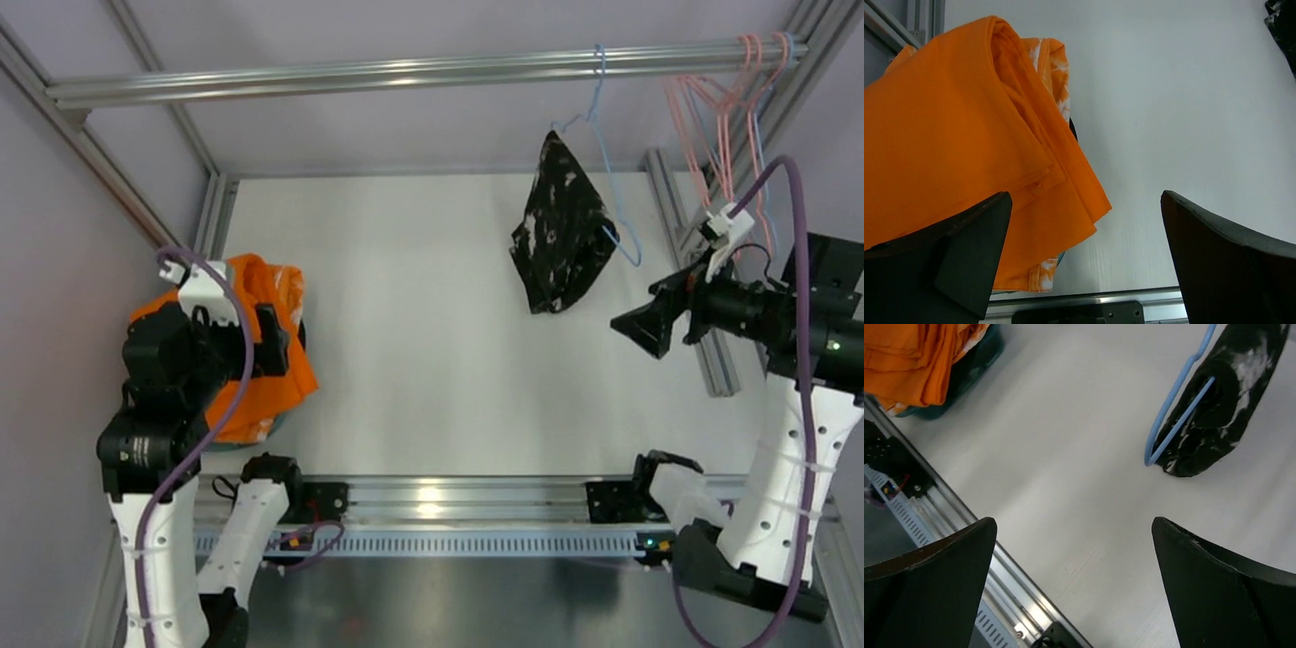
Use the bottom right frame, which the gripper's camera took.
What's the z-distance of the point at (1073, 495) from the camera?
52.8 cm
Verify: the point at (865, 512) has smaller depth from the camera than the point at (1092, 570). (yes/no)
No
I want to know how far the dark teal bin at pixel (966, 371) is from the point at (930, 616).
62.9 cm
What distance is the point at (936, 504) from the camera at?
58.6 cm
How far is the point at (1210, 450) from the point at (865, 512)?
74.3 cm
Looking at this photo, is the point at (930, 616) farther from the camera than the dark teal bin at pixel (966, 371)? (yes/no)
No
Please give distance of the point at (1073, 495) from the point at (1092, 570).
14.9 cm
Depth of the point at (944, 412) from the viewer?
66.5 cm
